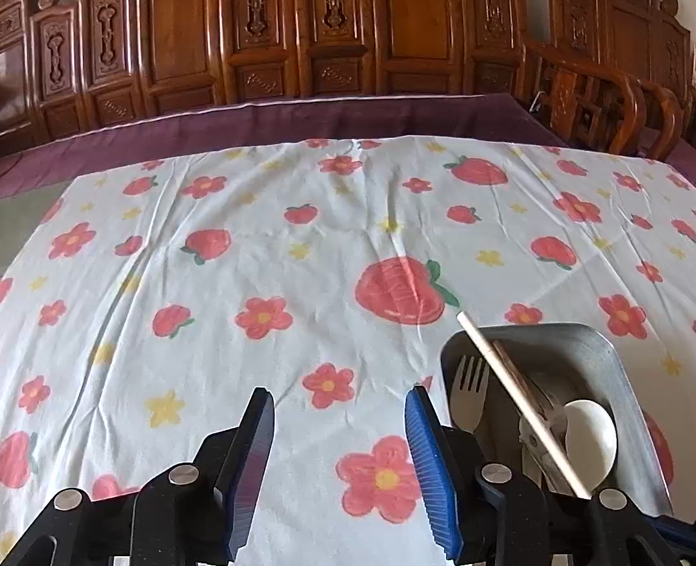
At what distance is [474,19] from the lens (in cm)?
96.4

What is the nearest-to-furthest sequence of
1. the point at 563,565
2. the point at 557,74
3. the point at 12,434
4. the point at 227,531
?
1. the point at 227,531
2. the point at 563,565
3. the point at 12,434
4. the point at 557,74

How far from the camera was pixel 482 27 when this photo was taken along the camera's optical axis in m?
0.977

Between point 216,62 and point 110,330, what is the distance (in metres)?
0.996

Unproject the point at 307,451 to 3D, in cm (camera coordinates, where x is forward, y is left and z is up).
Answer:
(22.7, 2.4, -10.2)

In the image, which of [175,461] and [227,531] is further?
[175,461]

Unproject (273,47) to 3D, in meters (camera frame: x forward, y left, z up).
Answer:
(0.990, 0.209, 0.677)

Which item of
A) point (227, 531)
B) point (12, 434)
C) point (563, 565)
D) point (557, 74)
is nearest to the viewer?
point (227, 531)

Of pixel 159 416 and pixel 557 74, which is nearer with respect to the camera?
pixel 159 416

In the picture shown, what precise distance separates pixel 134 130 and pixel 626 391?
1189 millimetres

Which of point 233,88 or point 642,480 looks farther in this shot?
point 233,88

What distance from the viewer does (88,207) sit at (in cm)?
44.6

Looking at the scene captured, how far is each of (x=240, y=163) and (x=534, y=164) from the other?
40.6cm

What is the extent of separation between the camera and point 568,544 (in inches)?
2.39

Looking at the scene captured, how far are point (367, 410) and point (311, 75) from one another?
1053 mm

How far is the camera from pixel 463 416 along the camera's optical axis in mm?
235

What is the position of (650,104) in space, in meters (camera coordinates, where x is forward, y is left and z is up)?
(0.653, -0.694, 0.417)

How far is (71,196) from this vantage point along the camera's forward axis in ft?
1.569

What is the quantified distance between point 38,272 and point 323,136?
2.076 ft

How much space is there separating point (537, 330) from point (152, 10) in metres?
1.284

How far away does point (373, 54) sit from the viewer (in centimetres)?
101.8

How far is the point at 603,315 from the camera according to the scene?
0.303 m

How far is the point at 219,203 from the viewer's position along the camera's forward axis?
0.429m
